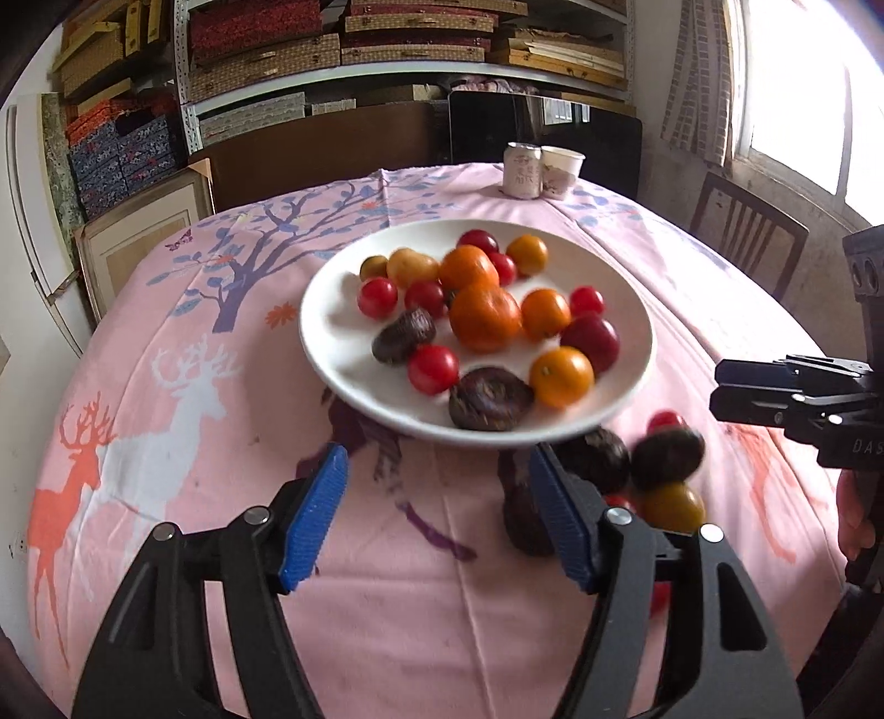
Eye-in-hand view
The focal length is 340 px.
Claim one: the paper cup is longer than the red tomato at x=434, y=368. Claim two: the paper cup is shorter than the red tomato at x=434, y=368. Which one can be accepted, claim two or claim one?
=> claim one
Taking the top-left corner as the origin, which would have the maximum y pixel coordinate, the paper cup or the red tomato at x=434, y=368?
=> the red tomato
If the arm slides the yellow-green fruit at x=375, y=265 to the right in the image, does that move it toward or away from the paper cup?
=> toward
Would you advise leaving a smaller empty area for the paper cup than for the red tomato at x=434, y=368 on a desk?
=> no
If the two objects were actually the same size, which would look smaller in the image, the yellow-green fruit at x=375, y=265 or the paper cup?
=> the paper cup
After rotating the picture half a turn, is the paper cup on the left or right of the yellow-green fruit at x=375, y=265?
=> left
